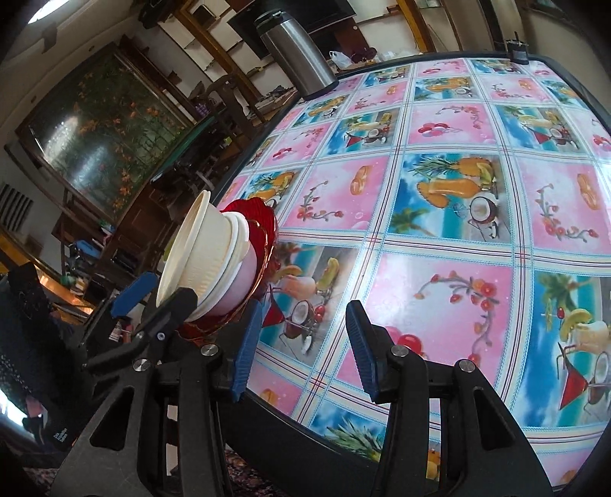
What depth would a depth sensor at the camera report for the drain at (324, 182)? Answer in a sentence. I can't tell, because I don't see any drain.
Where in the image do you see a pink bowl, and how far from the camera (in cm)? (244, 279), 22.6 cm
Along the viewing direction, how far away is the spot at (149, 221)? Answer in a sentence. Its depth is about 252.8 cm.
